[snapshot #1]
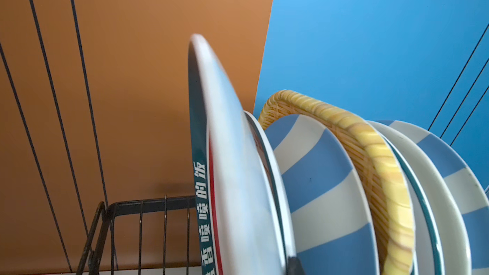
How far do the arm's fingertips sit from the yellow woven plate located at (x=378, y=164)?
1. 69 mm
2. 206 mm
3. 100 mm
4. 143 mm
1. 69 mm

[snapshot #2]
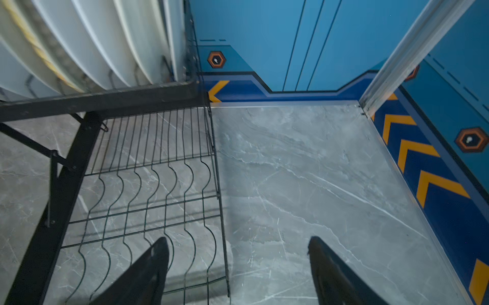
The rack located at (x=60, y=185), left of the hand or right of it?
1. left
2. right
1. left

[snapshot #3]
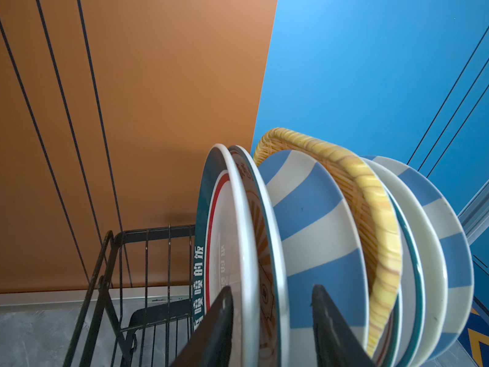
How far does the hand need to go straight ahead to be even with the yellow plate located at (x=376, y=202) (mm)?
31 mm.

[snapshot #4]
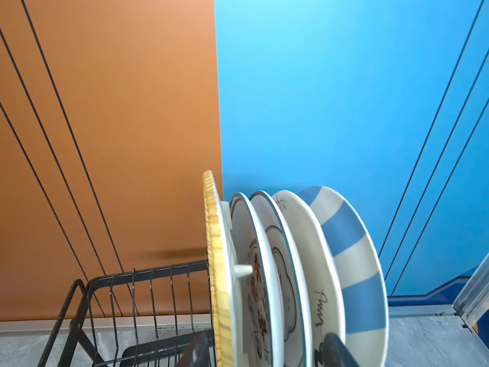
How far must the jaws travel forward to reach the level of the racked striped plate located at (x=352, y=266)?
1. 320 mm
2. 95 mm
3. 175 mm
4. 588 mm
2. 95 mm

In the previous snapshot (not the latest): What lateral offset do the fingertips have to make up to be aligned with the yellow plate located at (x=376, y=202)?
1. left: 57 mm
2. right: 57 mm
2. right: 57 mm

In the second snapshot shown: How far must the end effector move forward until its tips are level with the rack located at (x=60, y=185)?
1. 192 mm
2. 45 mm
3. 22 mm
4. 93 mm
1. 192 mm

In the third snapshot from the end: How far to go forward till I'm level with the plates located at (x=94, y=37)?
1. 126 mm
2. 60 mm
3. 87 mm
3. 87 mm

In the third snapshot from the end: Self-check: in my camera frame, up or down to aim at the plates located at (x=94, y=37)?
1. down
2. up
2. up

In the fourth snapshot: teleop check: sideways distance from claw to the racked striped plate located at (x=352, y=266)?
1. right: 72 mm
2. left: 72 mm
1. right: 72 mm

